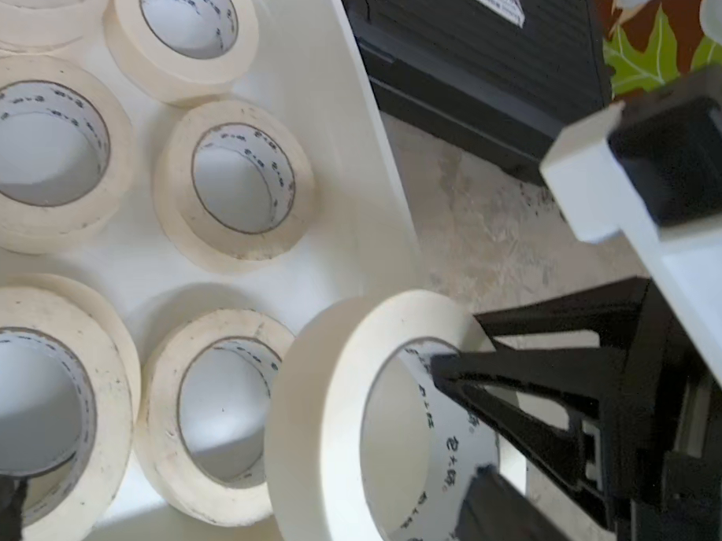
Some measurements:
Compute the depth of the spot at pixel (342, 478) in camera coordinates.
The camera is 19.1 cm from the spot at pixel (342, 478).
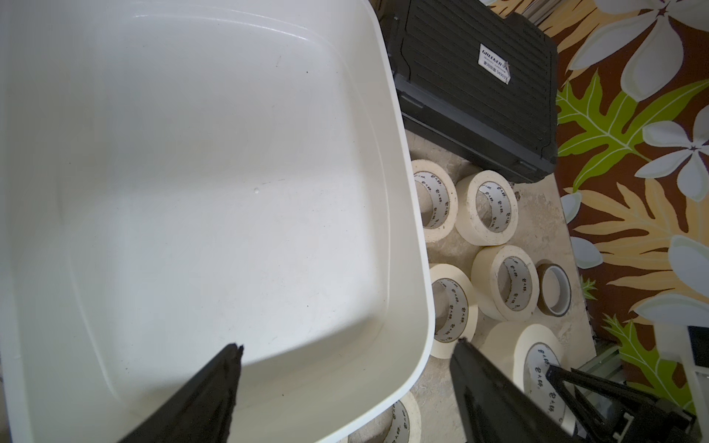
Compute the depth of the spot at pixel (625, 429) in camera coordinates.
The camera is 23.0 cm from the spot at pixel (625, 429).
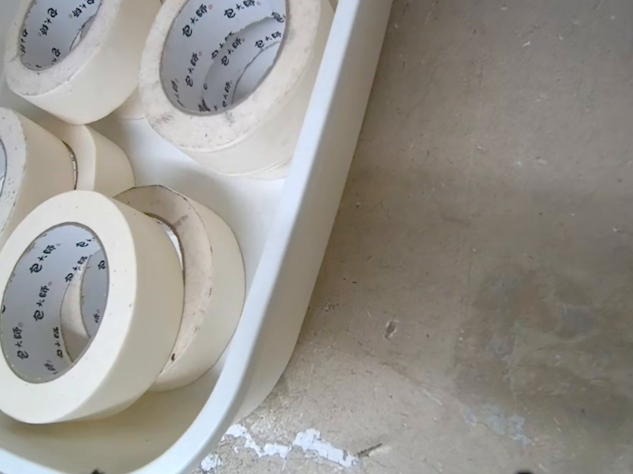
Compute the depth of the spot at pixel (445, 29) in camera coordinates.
The camera is 27.2 cm from the spot at pixel (445, 29).
